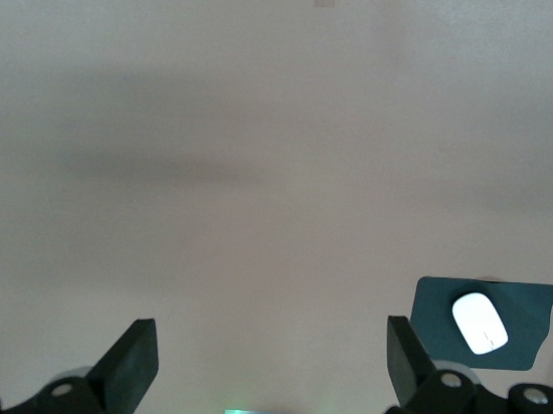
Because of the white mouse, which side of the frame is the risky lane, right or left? Right.
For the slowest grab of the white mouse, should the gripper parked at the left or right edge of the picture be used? Left.
